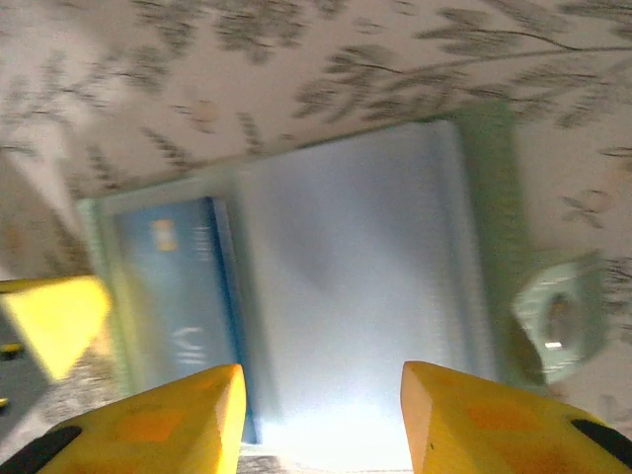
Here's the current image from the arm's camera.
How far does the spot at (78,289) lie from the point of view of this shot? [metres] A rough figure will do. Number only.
0.15
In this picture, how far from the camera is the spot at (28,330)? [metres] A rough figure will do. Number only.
0.12
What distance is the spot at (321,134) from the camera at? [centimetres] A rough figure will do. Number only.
12
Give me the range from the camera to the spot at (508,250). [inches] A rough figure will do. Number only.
4
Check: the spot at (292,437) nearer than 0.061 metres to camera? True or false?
False.
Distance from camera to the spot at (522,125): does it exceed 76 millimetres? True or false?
True.
